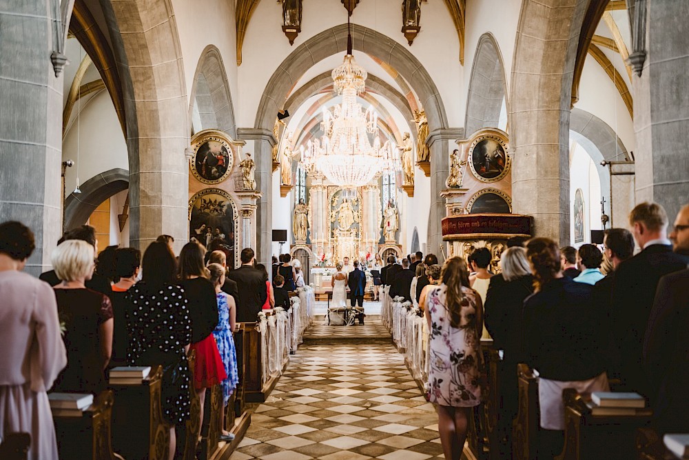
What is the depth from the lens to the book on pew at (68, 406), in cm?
256.6
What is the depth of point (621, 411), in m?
2.557
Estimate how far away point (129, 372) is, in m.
3.016
